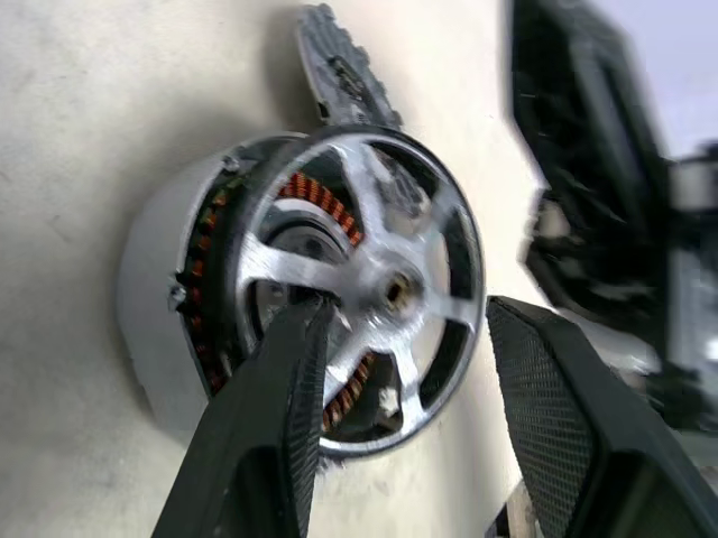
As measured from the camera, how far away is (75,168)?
85 mm

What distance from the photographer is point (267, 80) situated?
130 millimetres

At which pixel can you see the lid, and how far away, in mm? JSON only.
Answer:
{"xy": [342, 73], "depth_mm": 137}

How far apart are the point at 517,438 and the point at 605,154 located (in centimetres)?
6.8

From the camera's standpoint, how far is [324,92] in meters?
0.127

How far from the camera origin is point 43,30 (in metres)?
0.084

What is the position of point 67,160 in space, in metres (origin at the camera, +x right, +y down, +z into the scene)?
(-0.056, -0.021, 0.085)

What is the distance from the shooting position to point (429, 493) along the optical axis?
169 millimetres

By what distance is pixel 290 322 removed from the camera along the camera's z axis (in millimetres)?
89

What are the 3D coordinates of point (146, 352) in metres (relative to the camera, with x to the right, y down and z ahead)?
(-0.040, 0.015, 0.082)

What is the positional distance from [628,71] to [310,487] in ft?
0.368

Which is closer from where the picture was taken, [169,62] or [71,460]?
[71,460]

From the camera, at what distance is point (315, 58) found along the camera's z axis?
12.8 centimetres

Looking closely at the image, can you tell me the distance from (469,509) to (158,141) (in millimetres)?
189

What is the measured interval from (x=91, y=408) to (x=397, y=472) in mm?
107

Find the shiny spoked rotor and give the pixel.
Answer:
(438,240)

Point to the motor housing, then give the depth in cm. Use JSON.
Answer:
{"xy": [168, 304], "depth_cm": 7.7}

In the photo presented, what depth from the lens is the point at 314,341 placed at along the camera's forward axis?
90 millimetres

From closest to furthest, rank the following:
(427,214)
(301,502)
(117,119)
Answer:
(301,502) → (117,119) → (427,214)

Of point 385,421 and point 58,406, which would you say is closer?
point 58,406
